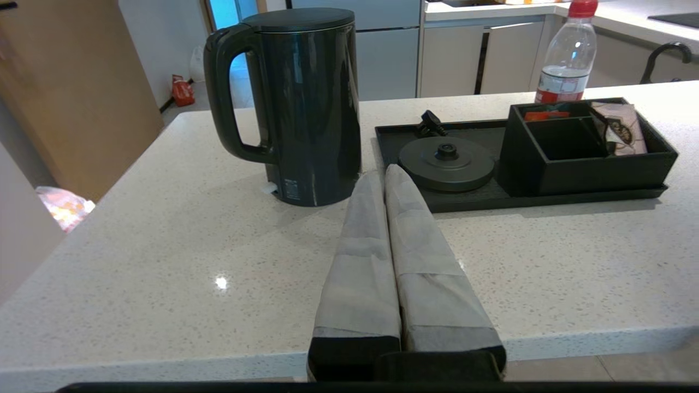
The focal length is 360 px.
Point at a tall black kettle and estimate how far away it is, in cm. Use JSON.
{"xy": [295, 42], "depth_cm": 36.4}
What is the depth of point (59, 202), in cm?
165.5
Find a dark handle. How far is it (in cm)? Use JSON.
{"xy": [231, 41], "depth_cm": 35.4}
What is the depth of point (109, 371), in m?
0.317
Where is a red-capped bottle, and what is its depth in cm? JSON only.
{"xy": [571, 52], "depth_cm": 49.4}
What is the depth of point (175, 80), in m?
3.286
